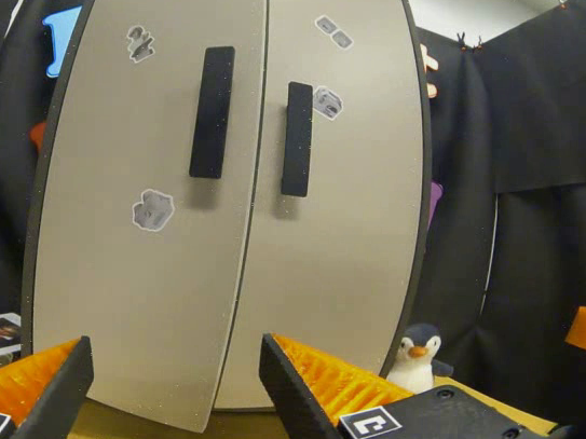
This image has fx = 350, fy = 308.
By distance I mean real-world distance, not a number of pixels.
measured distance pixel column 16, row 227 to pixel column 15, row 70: 42 centimeters
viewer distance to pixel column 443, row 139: 88 centimeters
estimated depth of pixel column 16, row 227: 61 centimeters
